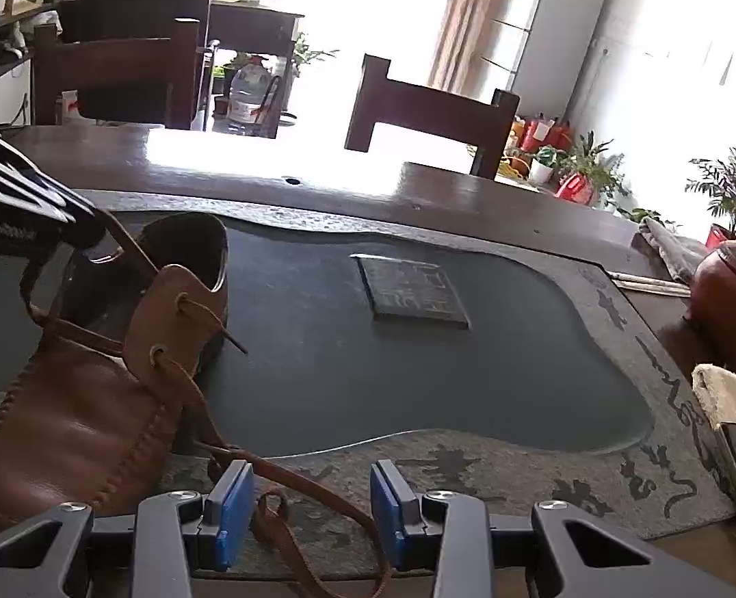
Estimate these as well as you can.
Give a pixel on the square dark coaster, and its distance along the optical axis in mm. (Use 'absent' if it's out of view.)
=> <414, 296>, 465 millimeters
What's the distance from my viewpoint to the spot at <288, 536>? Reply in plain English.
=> The spot at <288, 536> has a depth from the camera of 229 millimeters.
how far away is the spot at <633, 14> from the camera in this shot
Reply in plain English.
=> From the lens, the spot at <633, 14> is about 2728 millimeters away.
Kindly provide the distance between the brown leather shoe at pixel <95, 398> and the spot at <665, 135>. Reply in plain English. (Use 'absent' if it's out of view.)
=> The 3D distance between the brown leather shoe at pixel <95, 398> and the spot at <665, 135> comes to 3232 millimeters.
